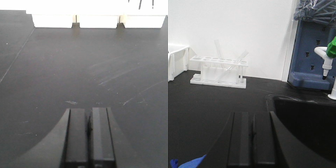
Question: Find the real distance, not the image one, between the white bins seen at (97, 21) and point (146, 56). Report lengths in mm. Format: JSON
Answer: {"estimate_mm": 231}

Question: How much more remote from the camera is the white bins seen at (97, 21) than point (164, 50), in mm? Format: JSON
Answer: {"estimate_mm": 113}

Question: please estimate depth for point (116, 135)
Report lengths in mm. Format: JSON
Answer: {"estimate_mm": 86}

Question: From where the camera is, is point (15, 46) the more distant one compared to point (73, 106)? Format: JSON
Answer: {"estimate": true}

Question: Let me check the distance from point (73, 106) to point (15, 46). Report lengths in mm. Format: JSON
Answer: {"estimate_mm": 290}

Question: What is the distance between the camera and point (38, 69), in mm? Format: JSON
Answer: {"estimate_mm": 399}

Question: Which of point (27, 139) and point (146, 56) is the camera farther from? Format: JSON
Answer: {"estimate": "point (146, 56)"}

